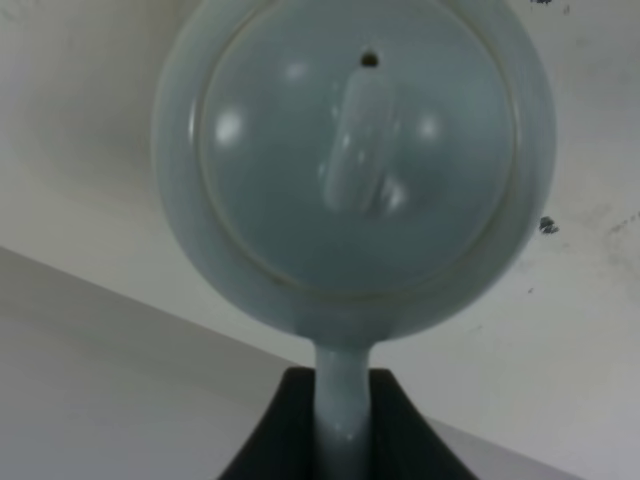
Question: Where along the depth axis is pixel (44, 15), counting from the camera?
A: 9.2 cm B: 25.3 cm C: 12.9 cm D: 18.1 cm
Answer: B

Question: Pixel (172, 464) — depth?
A: 26.4 cm B: 39.6 cm
Answer: B

Question: What distance is pixel (108, 454) from the camera at?
A: 38.4 cm B: 58.0 cm C: 25.4 cm
Answer: A

